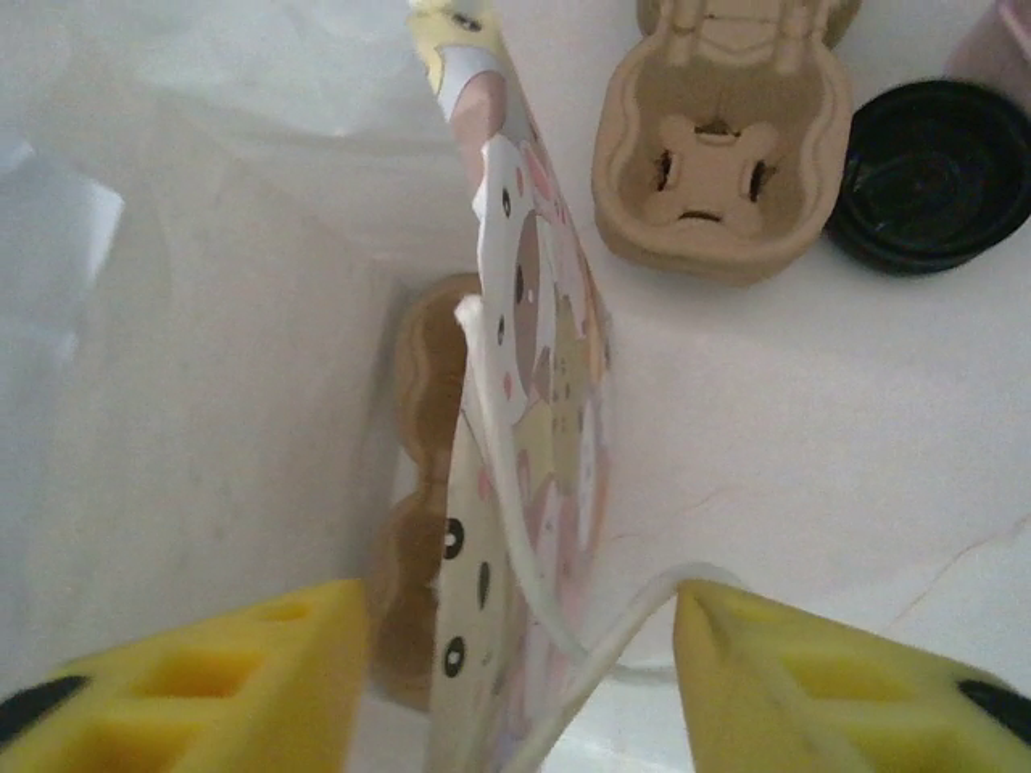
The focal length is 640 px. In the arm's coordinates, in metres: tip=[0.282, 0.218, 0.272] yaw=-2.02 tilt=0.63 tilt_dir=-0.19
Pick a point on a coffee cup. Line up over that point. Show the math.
Coffee cup: at (935, 174)
Going straight down, the gripper lands at: (605, 513)
Error right in the picture ≈ 0.163 m
Error up in the picture ≈ 0.168 m
Picture right, in the arm's axes = (cos(yaw), sin(yaw)) = (cos(-2.02), sin(-2.02)) = (-0.434, -0.901)
Picture up, in the arm's axes = (-sin(yaw), cos(yaw)) = (0.901, -0.434)
Move = error right * picture right + error up * picture up = 0.163 * (-0.434, -0.901) + 0.168 * (0.901, -0.434) = (0.081, -0.220) m
Goal = tip + move = (0.282, 0.218) + (0.081, -0.220) = (0.363, -0.002) m
Distance to move = sqrt(0.081^2 + (-0.220)^2) = 0.234 m
Lined up before moving (within 0.02 m)? 0.234 >= 0.02, so no
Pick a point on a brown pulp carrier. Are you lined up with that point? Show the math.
Brown pulp carrier: at (720, 137)
Going straight down, the gripper lands at: (605, 513)
Error right in the picture ≈ 0.061 m
Error up in the picture ≈ 0.187 m
Picture right, in the arm's axes = (cos(yaw), sin(yaw)) = (cos(-2.02), sin(-2.02)) = (-0.434, -0.901)
Picture up, in the arm's axes = (-sin(yaw), cos(yaw)) = (0.901, -0.434)
Move = error right * picture right + error up * picture up = 0.061 * (-0.434, -0.901) + 0.187 * (0.901, -0.434) = (0.142, -0.136) m
Goal = tip + move = (0.282, 0.218) + (0.142, -0.136) = (0.424, 0.082) m
Distance to move = sqrt(0.142^2 + (-0.136)^2) = 0.197 m
Lined up (within 0.02 m)? 0.197 >= 0.02, so no
